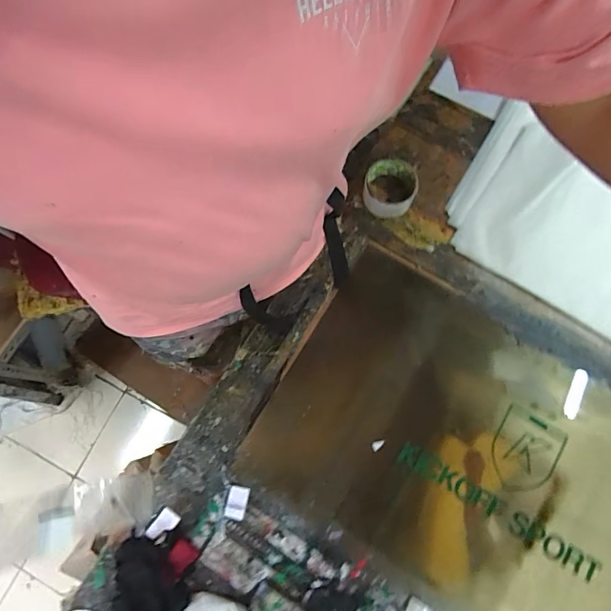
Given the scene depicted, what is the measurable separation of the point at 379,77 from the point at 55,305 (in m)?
0.81

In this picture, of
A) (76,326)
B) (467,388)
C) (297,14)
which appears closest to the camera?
(297,14)

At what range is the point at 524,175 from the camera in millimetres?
671

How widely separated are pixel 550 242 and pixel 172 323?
595 millimetres

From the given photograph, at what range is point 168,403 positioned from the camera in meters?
1.37

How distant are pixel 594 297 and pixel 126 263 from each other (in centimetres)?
65.8

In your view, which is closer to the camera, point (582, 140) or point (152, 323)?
point (582, 140)

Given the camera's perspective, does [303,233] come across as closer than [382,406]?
Yes

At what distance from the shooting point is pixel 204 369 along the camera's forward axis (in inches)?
32.70

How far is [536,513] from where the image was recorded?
0.59 meters

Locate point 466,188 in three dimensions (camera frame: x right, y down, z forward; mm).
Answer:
(272, -199, 705)

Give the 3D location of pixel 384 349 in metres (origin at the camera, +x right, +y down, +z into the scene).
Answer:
(0.235, 0.131, 1.242)

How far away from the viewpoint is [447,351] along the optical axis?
1.07 m

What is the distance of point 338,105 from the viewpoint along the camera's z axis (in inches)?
10.88

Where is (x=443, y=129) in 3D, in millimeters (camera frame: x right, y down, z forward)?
(241, -309, 730)

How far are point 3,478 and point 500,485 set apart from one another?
1.57 m

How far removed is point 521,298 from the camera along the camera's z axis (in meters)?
0.66

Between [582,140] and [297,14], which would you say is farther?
[582,140]

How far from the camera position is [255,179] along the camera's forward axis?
31.0 centimetres

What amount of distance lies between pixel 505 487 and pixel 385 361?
646mm

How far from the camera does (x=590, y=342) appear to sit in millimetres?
640

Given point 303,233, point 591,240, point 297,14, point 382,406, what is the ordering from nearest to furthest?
point 297,14 → point 303,233 → point 591,240 → point 382,406

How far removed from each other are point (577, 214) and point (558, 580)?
527 mm
